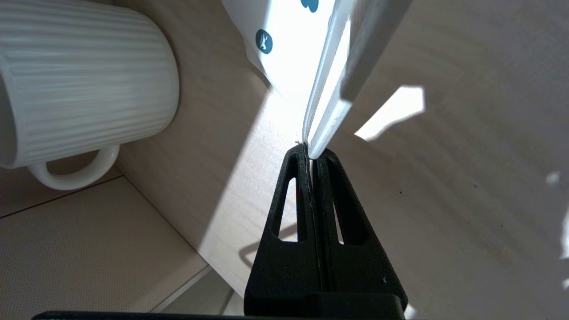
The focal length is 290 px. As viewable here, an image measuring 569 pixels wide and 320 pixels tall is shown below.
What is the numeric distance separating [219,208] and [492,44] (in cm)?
19.0

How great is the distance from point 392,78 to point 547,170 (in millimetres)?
72

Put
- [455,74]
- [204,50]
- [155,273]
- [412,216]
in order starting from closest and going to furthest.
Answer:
1. [455,74]
2. [412,216]
3. [204,50]
4. [155,273]

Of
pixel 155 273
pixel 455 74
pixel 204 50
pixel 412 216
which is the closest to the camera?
pixel 455 74

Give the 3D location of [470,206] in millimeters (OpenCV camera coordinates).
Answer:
(84, 19, 131)

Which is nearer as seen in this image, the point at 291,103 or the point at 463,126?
the point at 463,126

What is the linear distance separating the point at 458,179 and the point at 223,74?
0.141m

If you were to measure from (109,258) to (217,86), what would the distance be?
0.160m

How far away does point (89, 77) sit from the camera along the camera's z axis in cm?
15.1

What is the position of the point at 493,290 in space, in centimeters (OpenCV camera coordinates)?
(9.9, 6.0, 13.7)

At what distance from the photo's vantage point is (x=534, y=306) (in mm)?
131

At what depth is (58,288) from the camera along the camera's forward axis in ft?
0.644

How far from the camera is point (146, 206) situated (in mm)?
271

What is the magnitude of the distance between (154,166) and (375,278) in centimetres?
22.7

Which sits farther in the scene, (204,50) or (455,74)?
(204,50)

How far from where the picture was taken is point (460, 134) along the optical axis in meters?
0.125

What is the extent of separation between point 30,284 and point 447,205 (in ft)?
0.856

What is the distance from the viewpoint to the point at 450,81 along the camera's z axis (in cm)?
12.1

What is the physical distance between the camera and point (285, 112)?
16.4cm

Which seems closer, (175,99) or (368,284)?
(368,284)

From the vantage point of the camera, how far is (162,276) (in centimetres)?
23.0

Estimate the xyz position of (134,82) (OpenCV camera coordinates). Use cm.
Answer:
(-9.0, -5.0, 17.3)

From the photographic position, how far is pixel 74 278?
204 millimetres
